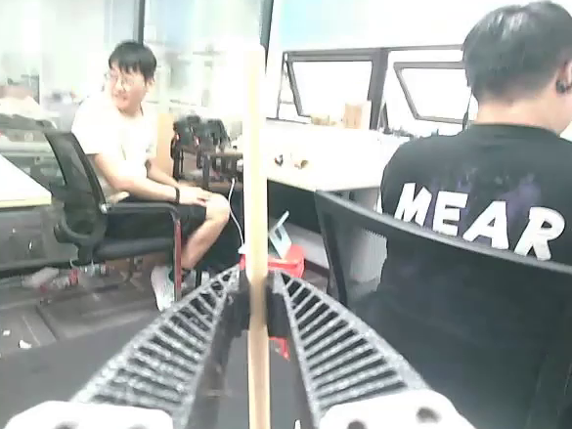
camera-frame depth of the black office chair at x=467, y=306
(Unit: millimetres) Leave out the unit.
601
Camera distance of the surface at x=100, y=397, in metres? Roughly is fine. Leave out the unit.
0.08
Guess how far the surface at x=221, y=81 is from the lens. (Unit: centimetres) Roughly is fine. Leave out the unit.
284
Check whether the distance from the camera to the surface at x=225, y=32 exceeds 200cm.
Yes.
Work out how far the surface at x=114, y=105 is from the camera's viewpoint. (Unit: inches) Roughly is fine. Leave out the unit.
65
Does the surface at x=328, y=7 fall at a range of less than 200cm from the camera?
No.
